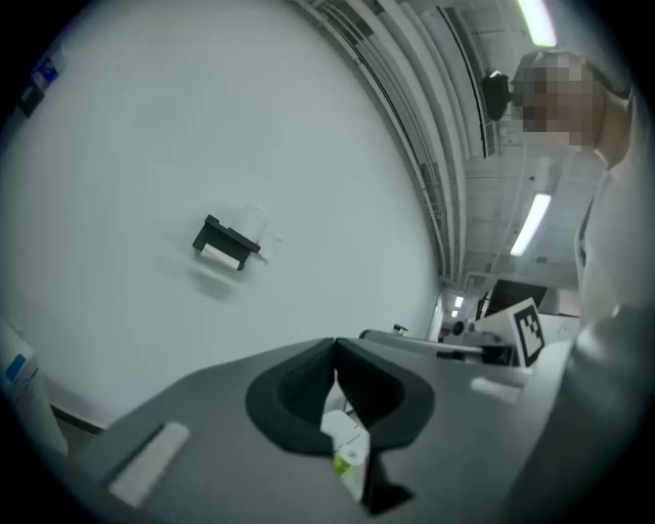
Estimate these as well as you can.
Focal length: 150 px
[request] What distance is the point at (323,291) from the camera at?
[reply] roughly 74 cm
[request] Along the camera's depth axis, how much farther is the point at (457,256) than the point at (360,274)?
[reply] roughly 154 cm
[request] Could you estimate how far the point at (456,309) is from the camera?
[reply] roughly 344 cm
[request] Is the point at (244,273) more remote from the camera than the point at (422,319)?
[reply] no
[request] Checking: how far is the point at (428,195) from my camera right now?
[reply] roughly 161 cm
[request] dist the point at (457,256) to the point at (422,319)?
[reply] roughly 141 cm
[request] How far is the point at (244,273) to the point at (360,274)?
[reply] roughly 65 cm
